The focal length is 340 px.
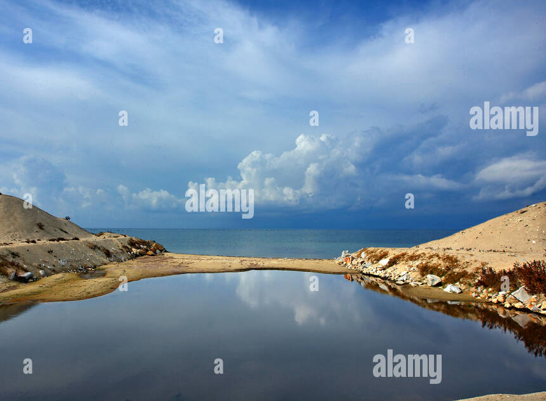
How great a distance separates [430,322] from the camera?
18812mm

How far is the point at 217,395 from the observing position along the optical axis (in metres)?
9.09

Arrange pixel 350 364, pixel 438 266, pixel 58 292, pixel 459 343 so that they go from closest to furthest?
pixel 350 364 → pixel 459 343 → pixel 58 292 → pixel 438 266

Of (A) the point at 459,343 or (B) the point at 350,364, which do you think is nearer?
(B) the point at 350,364

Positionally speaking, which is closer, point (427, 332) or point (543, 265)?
point (427, 332)

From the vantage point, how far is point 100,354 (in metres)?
11.4

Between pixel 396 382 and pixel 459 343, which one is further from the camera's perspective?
pixel 459 343

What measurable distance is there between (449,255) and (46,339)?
3235 cm

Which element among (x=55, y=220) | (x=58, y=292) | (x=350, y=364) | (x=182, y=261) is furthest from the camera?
(x=55, y=220)

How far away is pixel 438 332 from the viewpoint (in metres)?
16.9

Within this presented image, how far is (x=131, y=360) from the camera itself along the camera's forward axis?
11026 millimetres

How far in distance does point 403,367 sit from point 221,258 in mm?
38720

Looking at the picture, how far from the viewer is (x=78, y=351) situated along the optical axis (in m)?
11.5

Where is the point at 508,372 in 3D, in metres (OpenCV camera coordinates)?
(7.66, 5.82, 12.39)

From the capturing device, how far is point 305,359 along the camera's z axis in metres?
12.2

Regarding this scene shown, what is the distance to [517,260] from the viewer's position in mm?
27771

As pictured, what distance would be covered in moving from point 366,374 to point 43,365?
10775 mm

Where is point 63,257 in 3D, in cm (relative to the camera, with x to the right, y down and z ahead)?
(-2280, 612, 3381)

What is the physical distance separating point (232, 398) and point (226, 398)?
0.52 ft

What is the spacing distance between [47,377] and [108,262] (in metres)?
34.8

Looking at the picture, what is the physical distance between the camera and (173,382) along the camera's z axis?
9.66 meters

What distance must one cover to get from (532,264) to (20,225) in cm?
5694

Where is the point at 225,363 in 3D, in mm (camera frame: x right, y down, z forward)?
(-1677, 5639, 11257)
